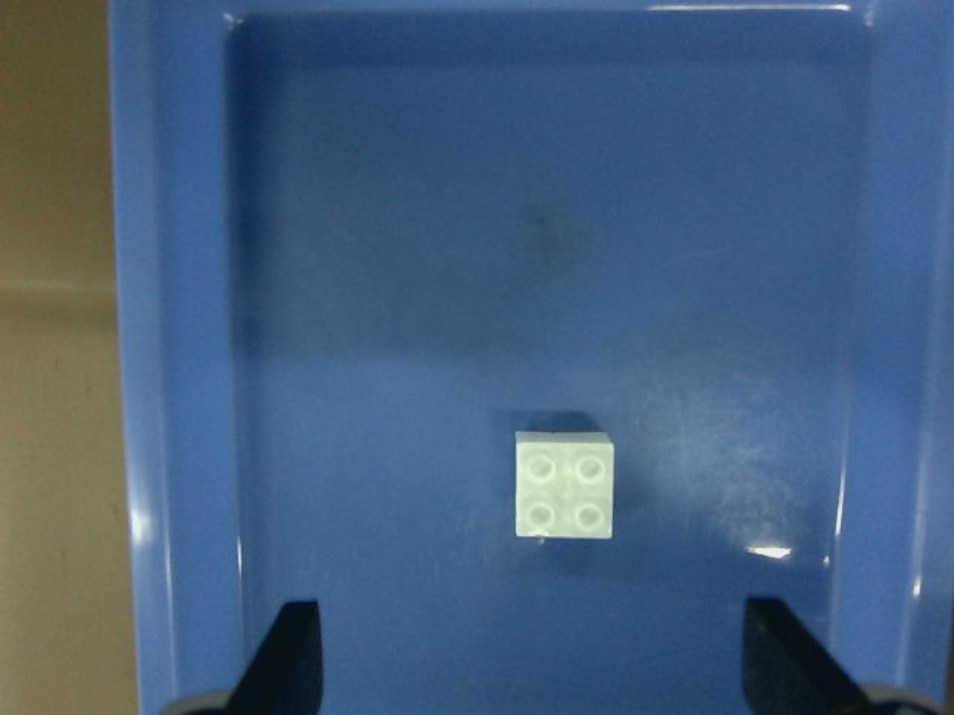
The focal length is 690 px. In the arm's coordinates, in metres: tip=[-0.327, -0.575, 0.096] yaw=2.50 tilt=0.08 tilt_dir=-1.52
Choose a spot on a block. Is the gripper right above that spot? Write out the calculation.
Block: at (564, 468)
Spot straight below the gripper: (529, 511)
Gap right in the picture: about 0.012 m
Gap up in the picture: about 0.015 m
Picture right, in the arm's axes = (cos(yaw), sin(yaw)) = (cos(2.50), sin(2.50)) = (-0.801, 0.598)
Picture up, in the arm's axes = (-sin(yaw), cos(yaw)) = (-0.598, -0.801)
Move = gap right * picture right + gap up * picture up = 0.012 * (-0.801, 0.598) + 0.015 * (-0.598, -0.801) = (-0.019, -0.005) m
Goal = tip + move = (-0.327, -0.575) + (-0.019, -0.005) = (-0.346, -0.580) m
Length of the move = sqrt((-0.019)^2 + (-0.005)^2) = 0.01965 m
Lined up (within 0.02 m)? 0.01965 < 0.02, so yes
